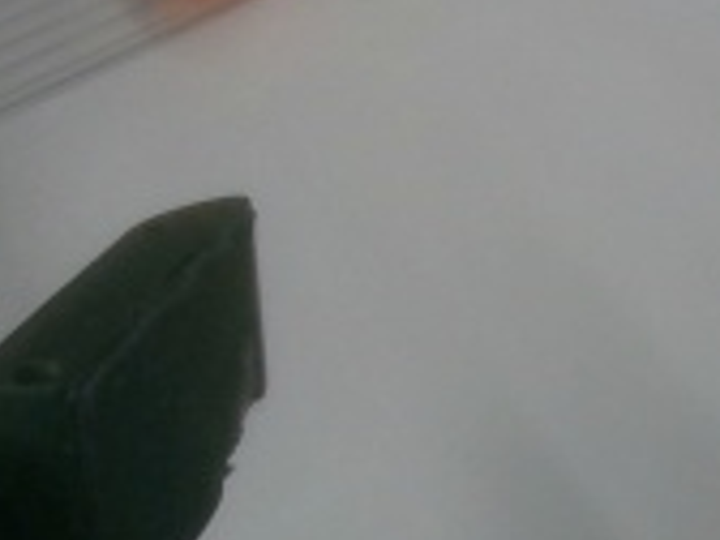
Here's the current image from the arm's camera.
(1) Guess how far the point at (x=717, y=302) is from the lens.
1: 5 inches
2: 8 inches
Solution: 2
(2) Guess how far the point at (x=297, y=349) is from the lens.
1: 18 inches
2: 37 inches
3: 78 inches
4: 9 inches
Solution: 4
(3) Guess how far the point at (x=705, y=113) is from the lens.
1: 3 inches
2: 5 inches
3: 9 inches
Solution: 3
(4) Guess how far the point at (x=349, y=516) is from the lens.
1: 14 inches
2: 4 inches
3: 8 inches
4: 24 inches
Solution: 3
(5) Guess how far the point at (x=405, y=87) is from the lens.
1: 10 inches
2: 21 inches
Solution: 1
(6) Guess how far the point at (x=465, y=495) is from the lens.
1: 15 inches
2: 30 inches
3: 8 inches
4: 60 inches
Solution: 3
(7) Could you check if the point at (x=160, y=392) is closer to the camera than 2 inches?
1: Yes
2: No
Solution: 2
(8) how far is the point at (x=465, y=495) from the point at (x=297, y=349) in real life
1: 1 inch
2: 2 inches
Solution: 2
